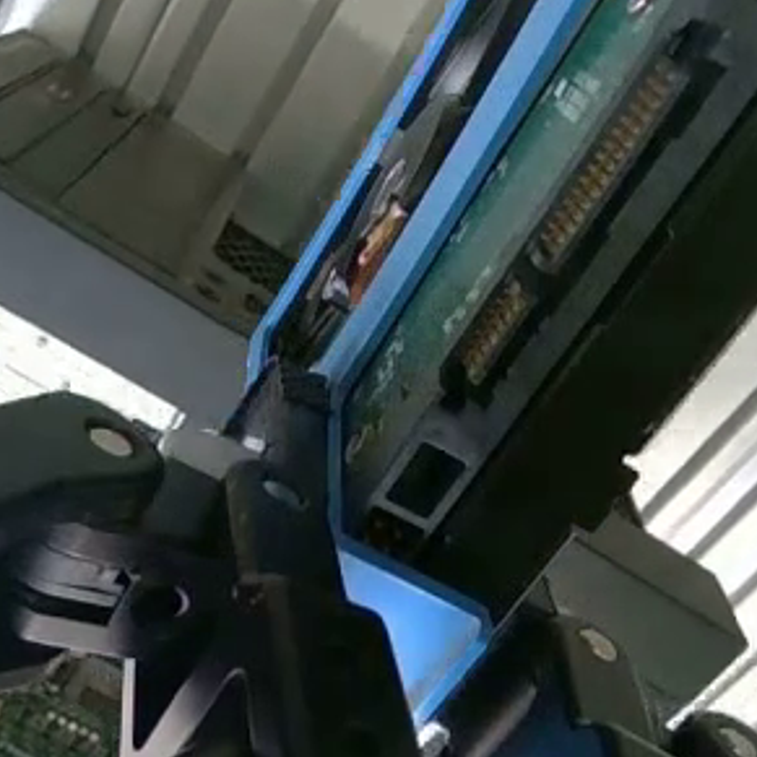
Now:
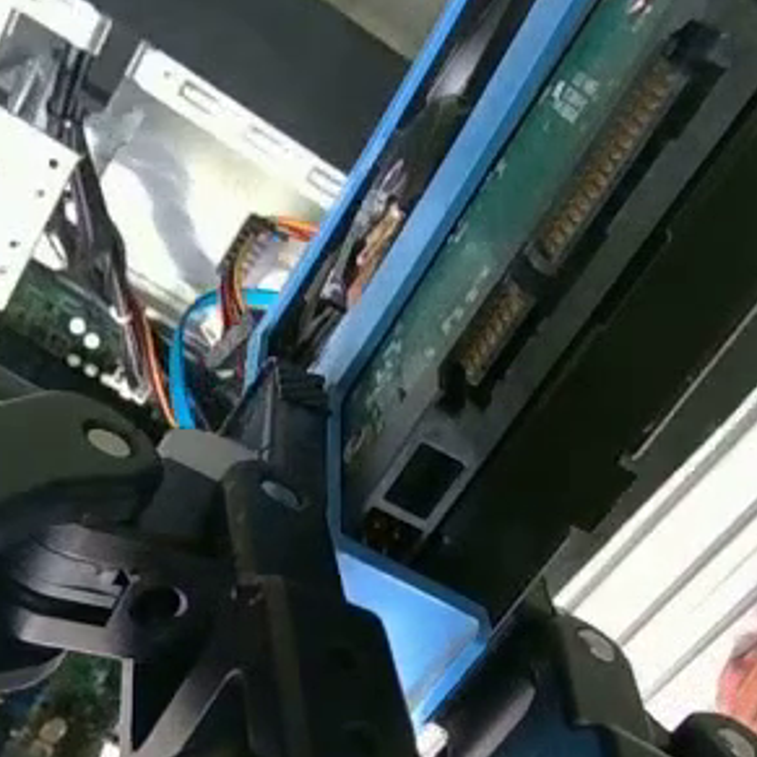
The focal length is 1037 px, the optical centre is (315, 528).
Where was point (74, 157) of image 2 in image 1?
hidden
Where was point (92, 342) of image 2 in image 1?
hidden
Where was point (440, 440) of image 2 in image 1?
moved
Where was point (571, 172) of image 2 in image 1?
on the gripper
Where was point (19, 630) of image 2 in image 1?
on the gripper
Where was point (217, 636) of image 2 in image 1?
on the gripper
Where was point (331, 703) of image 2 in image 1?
on the gripper
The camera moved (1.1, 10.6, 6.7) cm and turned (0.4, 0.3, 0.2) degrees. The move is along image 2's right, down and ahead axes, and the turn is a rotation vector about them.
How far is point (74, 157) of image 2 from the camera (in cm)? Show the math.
Same point in image 1: hidden, so can't triangulate
Estimated depth ≈ 31.5 cm
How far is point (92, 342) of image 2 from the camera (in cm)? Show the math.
Same point in image 1: hidden, so can't triangulate
Estimated depth ≈ 49.2 cm
